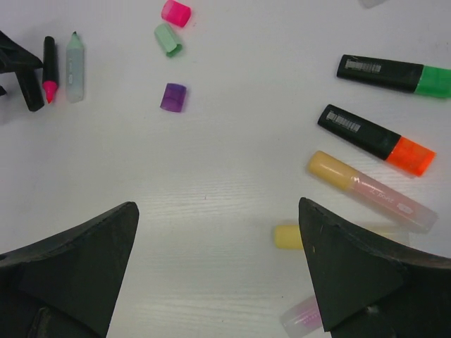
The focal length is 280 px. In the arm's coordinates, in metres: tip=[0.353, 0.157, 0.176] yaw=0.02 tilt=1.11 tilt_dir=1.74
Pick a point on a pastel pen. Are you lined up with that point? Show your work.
Pastel pen: pixel (370, 191)
Going straight down, the gripper lands at: (264, 218)
Offset right in the picture ≈ 0.099 m
Offset up in the picture ≈ 0.021 m
Picture right, in the arm's axes = (cos(yaw), sin(yaw)) = (cos(0.02), sin(0.02)) = (1.000, 0.020)
Picture up, in the arm's axes = (-sin(yaw), cos(yaw)) = (-0.020, 1.000)
Move = offset right × picture right + offset up × picture up = 0.099 × (1.000, 0.020) + 0.021 × (-0.020, 1.000) = (0.099, 0.023) m
Target = tip + move = (0.353, 0.157) + (0.099, 0.023) = (0.452, 0.180) m
Distance to move = √(0.099² + 0.023²) = 0.102 m
Lined up (within 0.02 m)? 0.102 ≥ 0.02, so no
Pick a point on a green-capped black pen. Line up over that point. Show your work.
Green-capped black pen: pixel (394, 74)
Going straight down, the gripper lands at: (264, 218)
Offset right in the picture ≈ 0.131 m
Offset up in the picture ≈ 0.129 m
Picture right, in the arm's axes = (cos(yaw), sin(yaw)) = (cos(0.02), sin(0.02)) = (1.000, 0.020)
Picture up, in the arm's axes = (-sin(yaw), cos(yaw)) = (-0.020, 1.000)
Move = offset right × picture right + offset up × picture up = 0.131 × (1.000, 0.020) + 0.129 × (-0.020, 1.000) = (0.128, 0.132) m
Target = tip + move = (0.353, 0.157) + (0.128, 0.132) = (0.481, 0.289) m
Distance to move = √(0.128² + 0.132²) = 0.184 m
Lined up already (within 0.02 m)? 0.184 ≥ 0.02, so no
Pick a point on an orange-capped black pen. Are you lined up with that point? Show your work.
Orange-capped black pen: pixel (375, 132)
Going straight down, the gripper lands at: (264, 218)
Offset right in the picture ≈ 0.110 m
Offset up in the picture ≈ 0.076 m
Picture right, in the arm's axes = (cos(yaw), sin(yaw)) = (cos(0.02), sin(0.02)) = (1.000, 0.020)
Picture up, in the arm's axes = (-sin(yaw), cos(yaw)) = (-0.020, 1.000)
Move = offset right × picture right + offset up × picture up = 0.110 × (1.000, 0.020) + 0.076 × (-0.020, 1.000) = (0.108, 0.078) m
Target = tip + move = (0.353, 0.157) + (0.108, 0.078) = (0.461, 0.235) m
Distance to move = √(0.108² + 0.078²) = 0.133 m
Lined up (within 0.02 m)? 0.133 ≥ 0.02, so no
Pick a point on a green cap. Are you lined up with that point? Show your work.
Green cap: pixel (168, 38)
Going straight down, the gripper lands at: (264, 218)
Offset right in the picture ≈ -0.105 m
Offset up in the picture ≈ 0.216 m
Picture right, in the arm's axes = (cos(yaw), sin(yaw)) = (cos(0.02), sin(0.02)) = (1.000, 0.020)
Picture up, in the arm's axes = (-sin(yaw), cos(yaw)) = (-0.020, 1.000)
Move = offset right × picture right + offset up × picture up = -0.105 × (1.000, 0.020) + 0.216 × (-0.020, 1.000) = (-0.109, 0.214) m
Target = tip + move = (0.353, 0.157) + (-0.109, 0.214) = (0.244, 0.371) m
Distance to move = √((-0.109)² + 0.214²) = 0.240 m
Lined up (within 0.02 m)? 0.240 ≥ 0.02, so no
